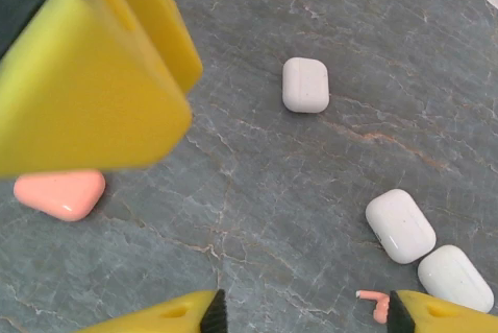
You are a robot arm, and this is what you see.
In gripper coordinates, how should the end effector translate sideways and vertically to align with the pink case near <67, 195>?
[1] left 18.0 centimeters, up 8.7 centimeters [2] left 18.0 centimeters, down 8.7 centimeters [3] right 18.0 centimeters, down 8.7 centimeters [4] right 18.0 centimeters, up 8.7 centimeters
2
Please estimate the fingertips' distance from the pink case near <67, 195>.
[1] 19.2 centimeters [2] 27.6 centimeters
2
